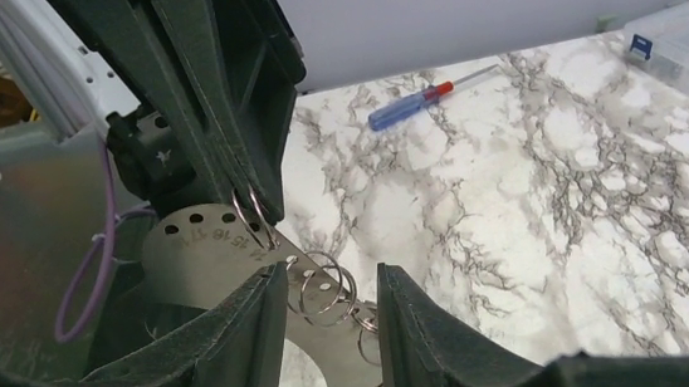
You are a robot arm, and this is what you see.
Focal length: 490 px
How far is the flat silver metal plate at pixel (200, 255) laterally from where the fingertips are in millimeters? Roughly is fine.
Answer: 40 mm left.
